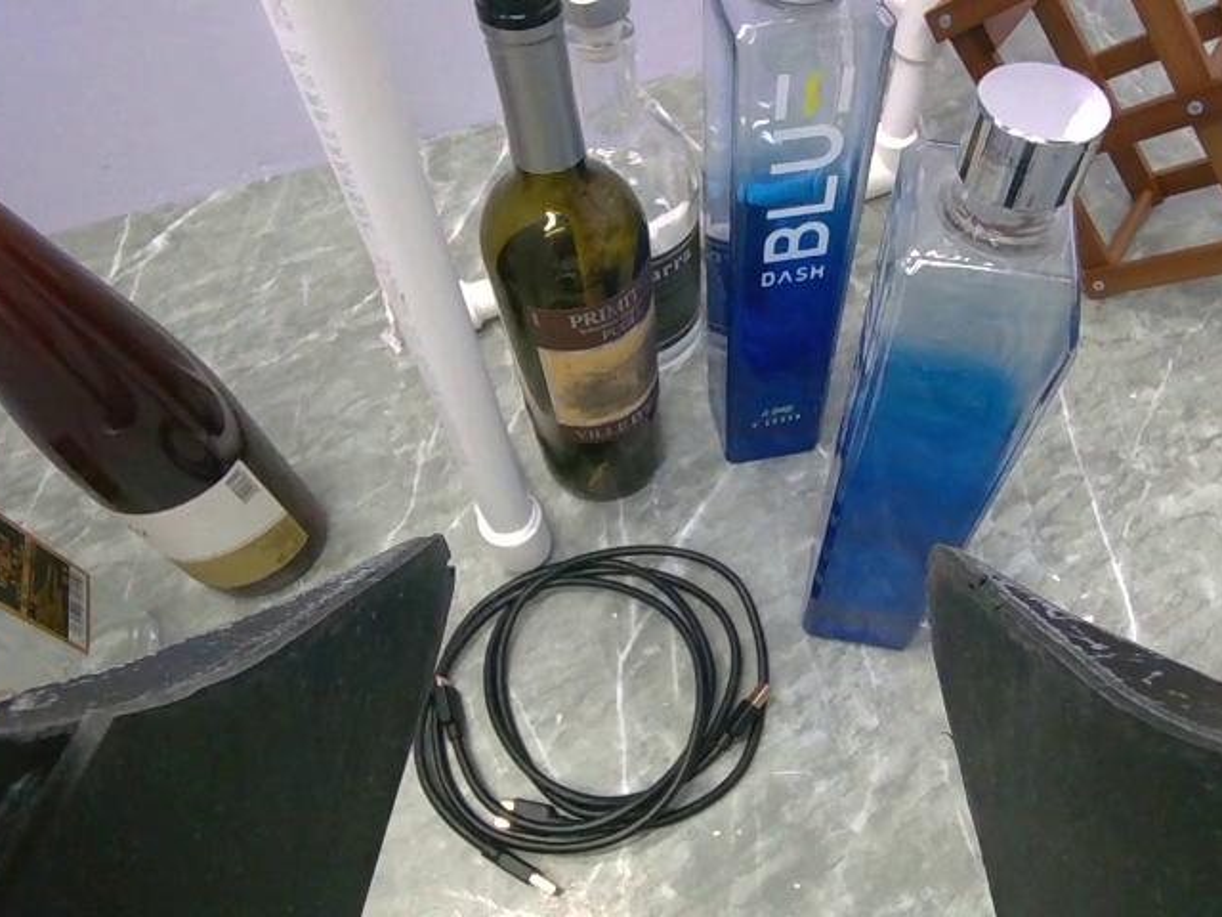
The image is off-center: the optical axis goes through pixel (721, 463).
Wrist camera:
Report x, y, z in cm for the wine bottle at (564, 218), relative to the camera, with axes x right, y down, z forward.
(-6.3, -9.9, 33.2)
